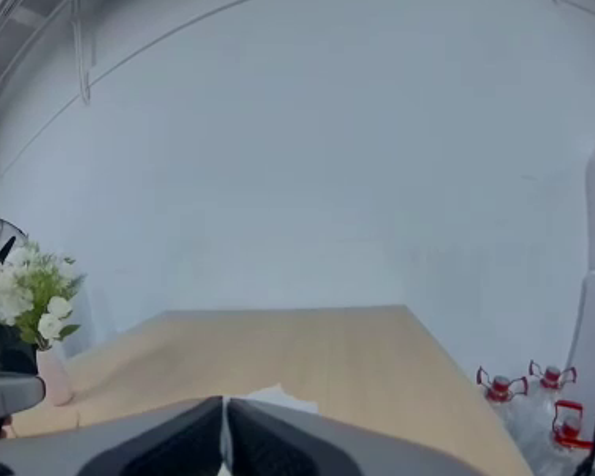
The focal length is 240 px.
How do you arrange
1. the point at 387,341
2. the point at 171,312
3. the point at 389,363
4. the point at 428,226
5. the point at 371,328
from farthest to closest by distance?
1. the point at 171,312
2. the point at 428,226
3. the point at 371,328
4. the point at 387,341
5. the point at 389,363

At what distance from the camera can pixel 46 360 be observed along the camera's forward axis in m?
0.244

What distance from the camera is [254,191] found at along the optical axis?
87.4 centimetres

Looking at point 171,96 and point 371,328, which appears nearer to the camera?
point 371,328

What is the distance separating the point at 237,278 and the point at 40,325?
69.9 centimetres

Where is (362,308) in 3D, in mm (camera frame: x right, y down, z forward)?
(227, 231, 802)

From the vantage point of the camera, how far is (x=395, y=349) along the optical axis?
0.504 meters

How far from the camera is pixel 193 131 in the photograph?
90.1cm

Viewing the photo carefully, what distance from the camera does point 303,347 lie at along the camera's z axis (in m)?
0.541

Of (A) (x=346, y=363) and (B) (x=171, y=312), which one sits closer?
(A) (x=346, y=363)

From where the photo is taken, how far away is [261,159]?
87.0 cm

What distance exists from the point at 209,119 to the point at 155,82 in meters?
0.390

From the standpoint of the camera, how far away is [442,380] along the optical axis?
1.220 feet

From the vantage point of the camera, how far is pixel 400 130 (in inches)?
31.62

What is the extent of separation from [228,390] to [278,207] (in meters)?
0.635

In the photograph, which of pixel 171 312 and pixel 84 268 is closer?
pixel 171 312

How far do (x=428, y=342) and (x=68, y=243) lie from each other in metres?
1.779

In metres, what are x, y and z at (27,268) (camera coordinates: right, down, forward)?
(-0.414, 0.026, 0.222)

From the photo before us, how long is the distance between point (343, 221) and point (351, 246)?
8.9cm

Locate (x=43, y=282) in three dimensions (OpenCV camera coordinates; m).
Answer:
(-0.390, 0.052, 0.234)

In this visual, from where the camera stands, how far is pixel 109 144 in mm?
962

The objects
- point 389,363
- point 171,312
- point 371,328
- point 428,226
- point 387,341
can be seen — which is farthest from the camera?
point 171,312

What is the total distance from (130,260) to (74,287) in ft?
2.549
